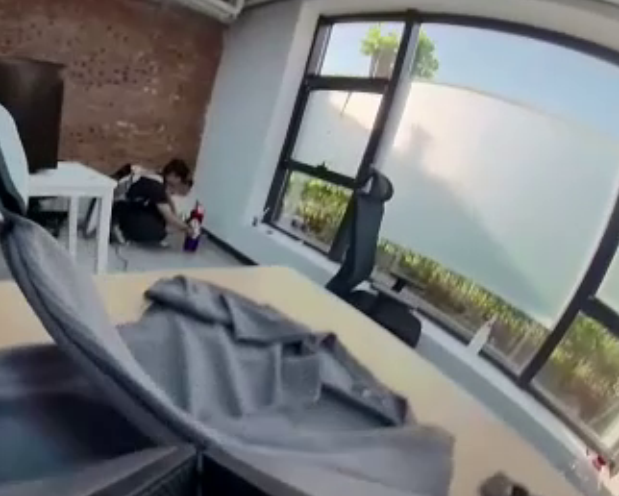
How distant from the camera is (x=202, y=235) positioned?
316.3cm

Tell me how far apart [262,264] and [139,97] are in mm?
2159

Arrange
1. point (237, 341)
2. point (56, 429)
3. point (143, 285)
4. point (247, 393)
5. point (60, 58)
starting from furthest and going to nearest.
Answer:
point (60, 58) > point (143, 285) > point (237, 341) > point (247, 393) > point (56, 429)

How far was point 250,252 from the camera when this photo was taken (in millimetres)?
2755

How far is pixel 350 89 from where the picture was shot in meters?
2.50

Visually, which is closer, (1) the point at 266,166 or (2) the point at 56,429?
(2) the point at 56,429

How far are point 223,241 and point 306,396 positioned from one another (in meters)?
2.85

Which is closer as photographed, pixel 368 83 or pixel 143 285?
pixel 143 285

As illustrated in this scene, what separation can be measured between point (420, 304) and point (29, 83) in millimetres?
2558

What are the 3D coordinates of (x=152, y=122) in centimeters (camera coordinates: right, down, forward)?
(-156.9, -143.6, 275.1)

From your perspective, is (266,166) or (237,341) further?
(266,166)

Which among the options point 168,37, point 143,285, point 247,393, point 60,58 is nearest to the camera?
point 247,393

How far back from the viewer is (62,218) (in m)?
2.13

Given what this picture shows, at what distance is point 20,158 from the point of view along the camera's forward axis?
13.8cm

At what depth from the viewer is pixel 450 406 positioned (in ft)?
1.43

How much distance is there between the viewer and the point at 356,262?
156.3 cm

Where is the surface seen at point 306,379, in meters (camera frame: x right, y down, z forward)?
(0.003, 0.152, 0.322)

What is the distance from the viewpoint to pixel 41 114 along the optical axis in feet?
2.61

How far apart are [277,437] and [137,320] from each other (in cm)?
22.4

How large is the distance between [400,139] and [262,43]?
1.66m

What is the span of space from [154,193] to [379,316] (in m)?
1.97

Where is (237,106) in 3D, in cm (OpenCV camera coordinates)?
(-66.6, -149.4, 290.5)

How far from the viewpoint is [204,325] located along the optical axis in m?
0.35
